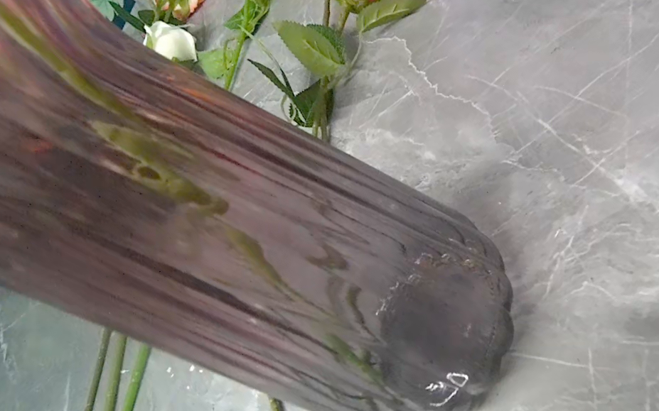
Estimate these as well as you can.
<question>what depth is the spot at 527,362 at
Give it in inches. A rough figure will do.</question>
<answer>8 inches.</answer>
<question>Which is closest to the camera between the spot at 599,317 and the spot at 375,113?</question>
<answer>The spot at 599,317.</answer>
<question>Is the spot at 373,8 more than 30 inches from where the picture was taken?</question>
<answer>No.</answer>
